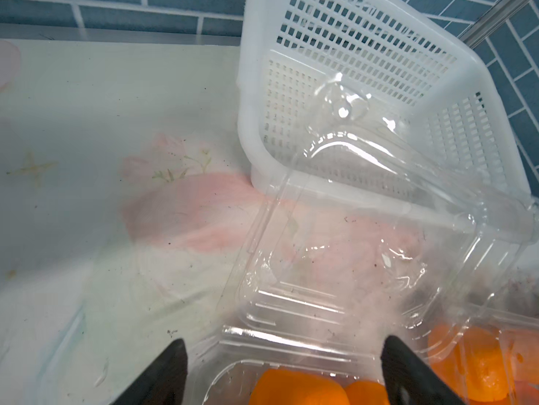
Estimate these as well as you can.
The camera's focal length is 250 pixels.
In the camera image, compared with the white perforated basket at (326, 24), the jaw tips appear lower.
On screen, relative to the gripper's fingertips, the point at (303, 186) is higher.
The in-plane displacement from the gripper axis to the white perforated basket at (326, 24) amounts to 0.053 m to the right and 0.132 m up.
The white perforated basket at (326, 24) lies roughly 0.343 m from the fingertips.
